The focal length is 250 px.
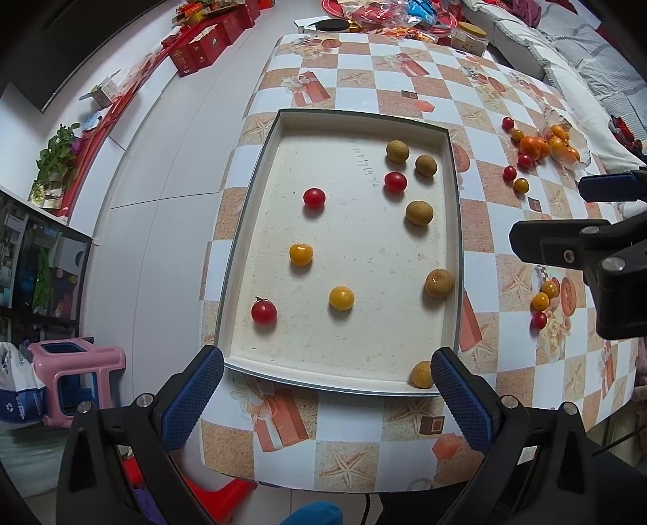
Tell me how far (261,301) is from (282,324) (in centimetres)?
3.0

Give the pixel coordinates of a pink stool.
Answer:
(72, 363)

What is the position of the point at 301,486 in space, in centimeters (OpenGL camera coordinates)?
(-2.5, -21.7, -18.7)

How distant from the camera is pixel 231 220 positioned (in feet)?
0.83

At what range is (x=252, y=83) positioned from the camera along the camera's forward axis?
1074mm

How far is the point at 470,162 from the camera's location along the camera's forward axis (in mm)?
259

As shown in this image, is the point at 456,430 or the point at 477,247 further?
the point at 477,247

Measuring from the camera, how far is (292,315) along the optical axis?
0.23m

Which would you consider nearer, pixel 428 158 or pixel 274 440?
pixel 274 440

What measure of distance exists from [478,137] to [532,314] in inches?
9.80

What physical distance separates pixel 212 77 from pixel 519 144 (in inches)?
69.80

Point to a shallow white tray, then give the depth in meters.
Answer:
(259, 170), 0.237 meters

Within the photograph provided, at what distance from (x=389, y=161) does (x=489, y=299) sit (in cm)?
18.8

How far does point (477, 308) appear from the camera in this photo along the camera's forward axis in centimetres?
22.2

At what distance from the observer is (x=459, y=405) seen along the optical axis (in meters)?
0.08

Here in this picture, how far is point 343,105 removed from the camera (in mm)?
292

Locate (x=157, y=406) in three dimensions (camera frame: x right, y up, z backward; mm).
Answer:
(-56, -43, -60)

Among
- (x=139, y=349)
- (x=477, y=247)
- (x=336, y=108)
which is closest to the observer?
(x=477, y=247)

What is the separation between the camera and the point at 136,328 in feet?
2.69
